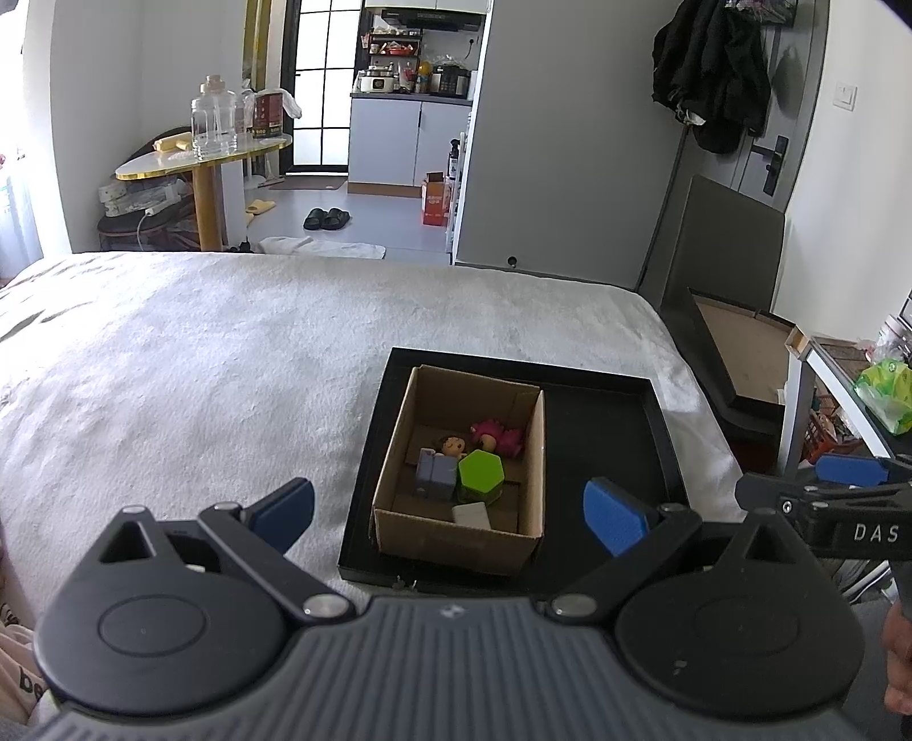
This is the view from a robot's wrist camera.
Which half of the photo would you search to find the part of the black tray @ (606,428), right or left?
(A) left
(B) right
(B)
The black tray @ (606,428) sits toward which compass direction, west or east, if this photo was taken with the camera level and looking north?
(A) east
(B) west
(A)
